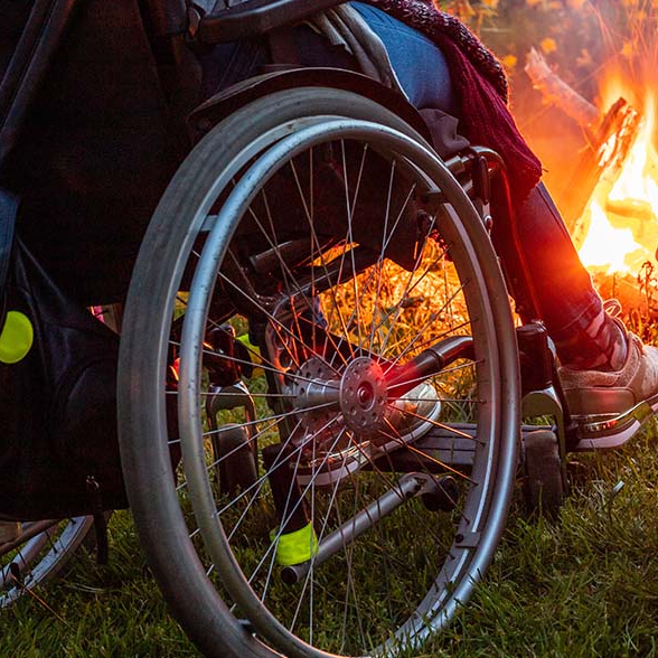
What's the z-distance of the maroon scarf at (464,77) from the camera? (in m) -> Around 2.10 m.
